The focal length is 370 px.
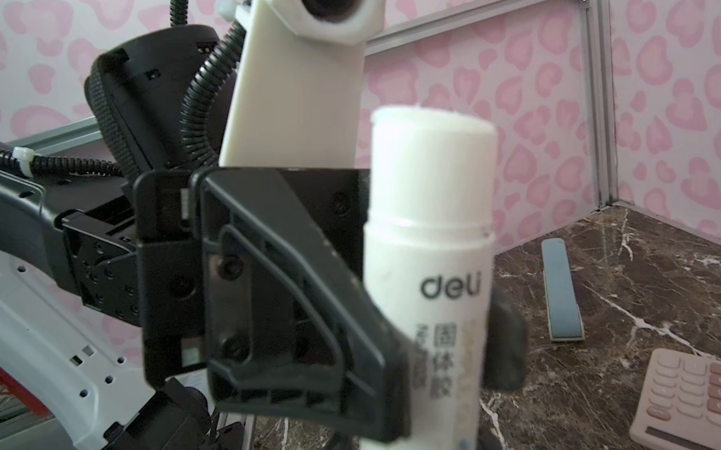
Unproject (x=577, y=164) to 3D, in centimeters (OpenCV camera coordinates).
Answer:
(45.4, -11.8, 71.1)

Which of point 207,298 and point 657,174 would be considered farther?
point 657,174

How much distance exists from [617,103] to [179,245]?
78.0 cm

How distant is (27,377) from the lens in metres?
0.341

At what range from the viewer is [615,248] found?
557mm

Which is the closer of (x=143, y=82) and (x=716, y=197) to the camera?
(x=143, y=82)

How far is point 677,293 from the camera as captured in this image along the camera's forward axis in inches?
17.23

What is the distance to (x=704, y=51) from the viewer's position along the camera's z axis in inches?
17.81

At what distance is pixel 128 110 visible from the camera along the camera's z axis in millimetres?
181

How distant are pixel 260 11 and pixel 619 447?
42.7 centimetres

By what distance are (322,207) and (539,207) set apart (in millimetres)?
718

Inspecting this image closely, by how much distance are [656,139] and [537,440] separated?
0.525m

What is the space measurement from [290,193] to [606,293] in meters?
0.538

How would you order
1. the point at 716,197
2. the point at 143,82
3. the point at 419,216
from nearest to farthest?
the point at 419,216 < the point at 143,82 < the point at 716,197

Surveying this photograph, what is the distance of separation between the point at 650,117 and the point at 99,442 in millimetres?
824

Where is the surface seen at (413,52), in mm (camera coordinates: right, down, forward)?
(94, -276, 615)

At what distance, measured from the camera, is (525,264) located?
1.982 ft

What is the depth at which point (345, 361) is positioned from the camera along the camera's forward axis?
69 mm

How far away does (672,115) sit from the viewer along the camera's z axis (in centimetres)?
53.1

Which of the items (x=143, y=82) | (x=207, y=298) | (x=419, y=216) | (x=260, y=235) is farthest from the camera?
(x=143, y=82)

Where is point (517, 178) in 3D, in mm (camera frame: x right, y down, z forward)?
(319, -89, 707)

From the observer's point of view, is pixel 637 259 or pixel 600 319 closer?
pixel 600 319

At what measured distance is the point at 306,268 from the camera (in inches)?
3.06
